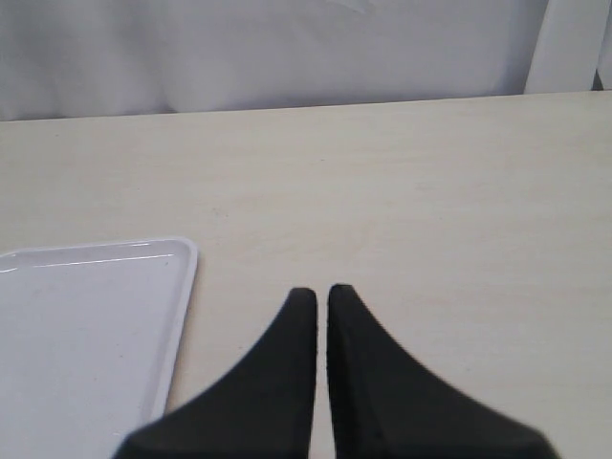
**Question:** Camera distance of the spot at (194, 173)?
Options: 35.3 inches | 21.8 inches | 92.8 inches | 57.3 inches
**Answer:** 21.8 inches

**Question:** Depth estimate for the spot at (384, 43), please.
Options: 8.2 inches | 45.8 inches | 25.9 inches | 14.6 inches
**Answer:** 25.9 inches

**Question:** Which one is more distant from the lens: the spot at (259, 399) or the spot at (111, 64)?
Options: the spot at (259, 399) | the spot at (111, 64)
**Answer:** the spot at (111, 64)

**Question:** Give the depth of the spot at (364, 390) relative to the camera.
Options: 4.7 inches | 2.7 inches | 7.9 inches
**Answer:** 2.7 inches

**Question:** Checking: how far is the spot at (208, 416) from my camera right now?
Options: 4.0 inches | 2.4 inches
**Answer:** 2.4 inches

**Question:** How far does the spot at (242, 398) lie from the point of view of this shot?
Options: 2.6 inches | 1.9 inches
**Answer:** 2.6 inches

